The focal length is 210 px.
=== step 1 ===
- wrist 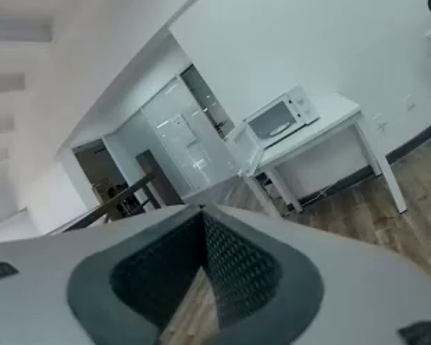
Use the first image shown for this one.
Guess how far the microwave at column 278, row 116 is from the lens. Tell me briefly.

About 137 cm from the camera.

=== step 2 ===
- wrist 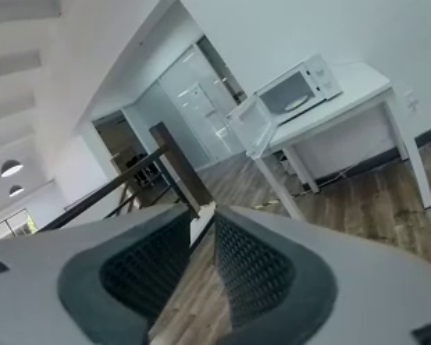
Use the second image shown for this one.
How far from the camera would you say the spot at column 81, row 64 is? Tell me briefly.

244 cm, roughly.

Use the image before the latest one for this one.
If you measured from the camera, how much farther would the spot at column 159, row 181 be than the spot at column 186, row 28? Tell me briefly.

About 105 cm.

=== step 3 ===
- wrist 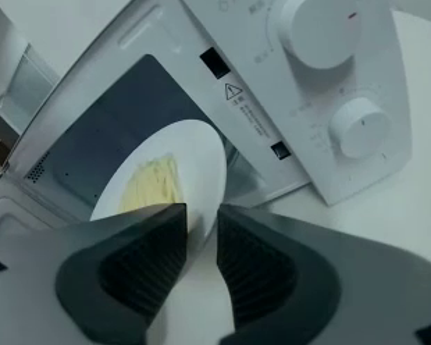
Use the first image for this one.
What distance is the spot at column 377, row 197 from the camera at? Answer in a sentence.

It's roughly 146 cm from the lens.

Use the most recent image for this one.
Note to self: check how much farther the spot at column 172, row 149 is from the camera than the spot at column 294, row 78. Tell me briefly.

by 5 cm

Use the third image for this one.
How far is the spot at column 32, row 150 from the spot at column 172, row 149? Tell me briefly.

Straight line: 19 cm.

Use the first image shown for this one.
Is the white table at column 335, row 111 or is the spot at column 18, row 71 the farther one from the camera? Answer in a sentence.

I think the spot at column 18, row 71.

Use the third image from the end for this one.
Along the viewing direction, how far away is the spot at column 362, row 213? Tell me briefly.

Somewhere near 146 cm.

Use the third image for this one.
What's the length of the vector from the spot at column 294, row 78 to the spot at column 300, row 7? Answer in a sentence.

My estimate is 4 cm.

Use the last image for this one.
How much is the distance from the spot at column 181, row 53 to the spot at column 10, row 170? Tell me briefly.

Approximately 31 cm.

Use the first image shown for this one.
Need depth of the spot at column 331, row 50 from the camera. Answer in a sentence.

Its depth is about 134 cm.

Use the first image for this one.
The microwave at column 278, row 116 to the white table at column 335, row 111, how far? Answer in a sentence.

That's roughly 37 cm.

